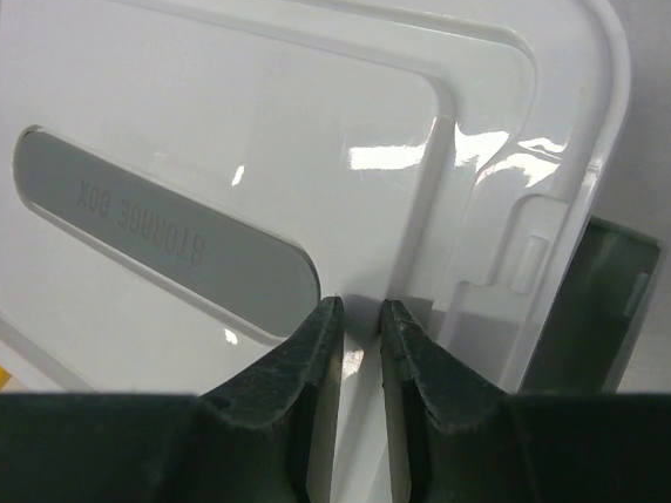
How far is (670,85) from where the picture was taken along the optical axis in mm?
228

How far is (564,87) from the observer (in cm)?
11.6

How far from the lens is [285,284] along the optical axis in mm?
168

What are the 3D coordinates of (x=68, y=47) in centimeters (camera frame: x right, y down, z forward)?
(-11.0, -8.5, 21.6)

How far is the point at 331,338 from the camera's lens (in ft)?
0.391

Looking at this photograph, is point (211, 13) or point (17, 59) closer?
point (211, 13)

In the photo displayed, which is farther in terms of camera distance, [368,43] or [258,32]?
[258,32]

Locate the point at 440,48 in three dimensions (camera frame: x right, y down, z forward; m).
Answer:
(0.028, -0.055, 0.135)

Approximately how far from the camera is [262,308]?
174 millimetres

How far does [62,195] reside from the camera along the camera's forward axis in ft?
0.740

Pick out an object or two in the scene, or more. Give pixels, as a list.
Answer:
- dark latch [595,305]

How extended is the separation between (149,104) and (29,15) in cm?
8.7

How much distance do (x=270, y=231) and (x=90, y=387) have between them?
0.123 m

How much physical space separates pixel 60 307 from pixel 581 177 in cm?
22.0

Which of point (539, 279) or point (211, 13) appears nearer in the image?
point (539, 279)

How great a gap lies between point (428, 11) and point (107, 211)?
0.485ft

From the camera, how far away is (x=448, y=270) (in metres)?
0.136

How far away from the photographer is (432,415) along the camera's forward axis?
0.065 m
